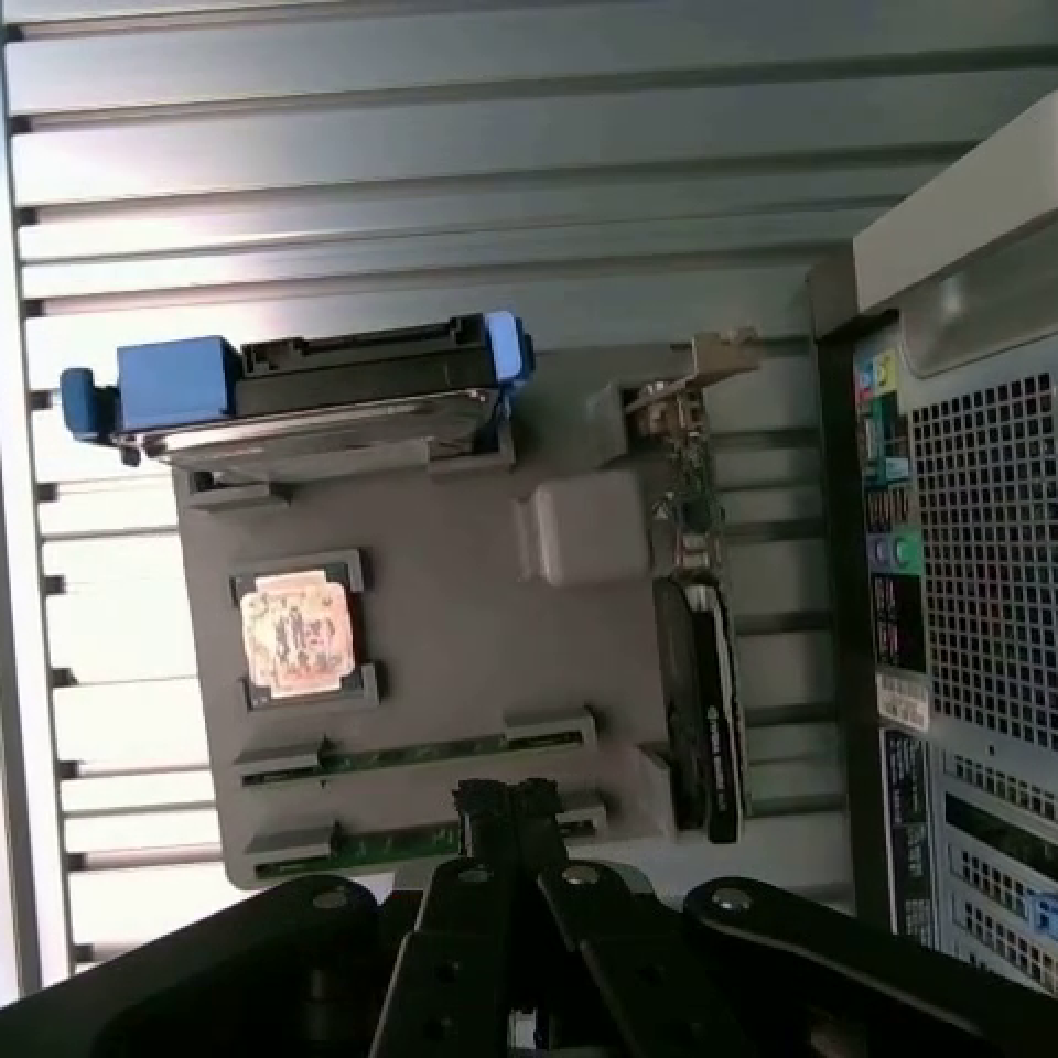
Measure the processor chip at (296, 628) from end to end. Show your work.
True size ≈ 4.8 cm
Opposite edges: (291, 574), (304, 693)
Size in the image = √((304 - 291)² + (693 - 574)²) = 120 px
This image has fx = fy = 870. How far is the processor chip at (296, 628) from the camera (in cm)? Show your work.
Depth = focal length × true size / size in the image = 870 × 4.8 / 120 = 34.8 cm
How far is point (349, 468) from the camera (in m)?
0.313
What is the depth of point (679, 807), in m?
0.328
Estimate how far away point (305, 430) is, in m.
0.227
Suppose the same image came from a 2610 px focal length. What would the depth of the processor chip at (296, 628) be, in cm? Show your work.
Depth = focal length × true size / size in the image = 2610 × 4.8 / 120 = 104.4 cm
